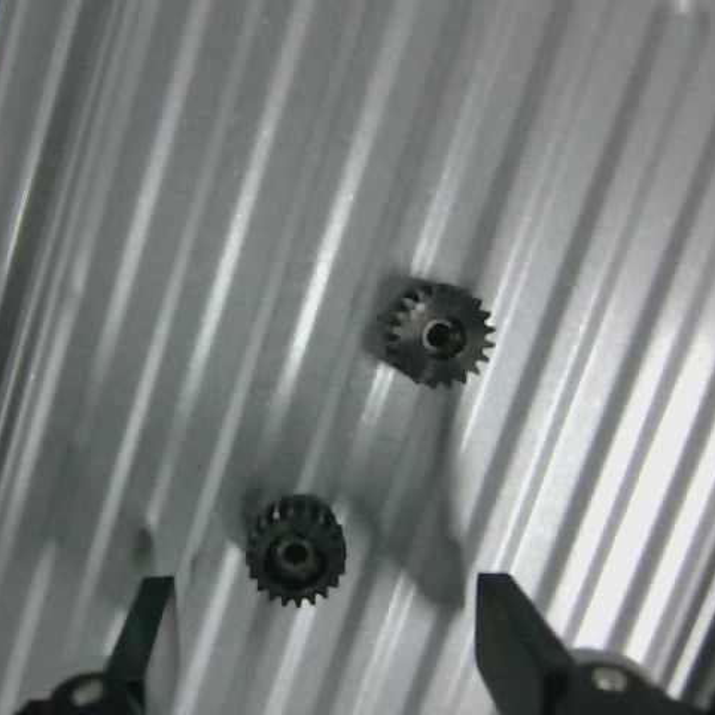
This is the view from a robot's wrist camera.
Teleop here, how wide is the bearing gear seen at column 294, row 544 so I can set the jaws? ~0.8 inches
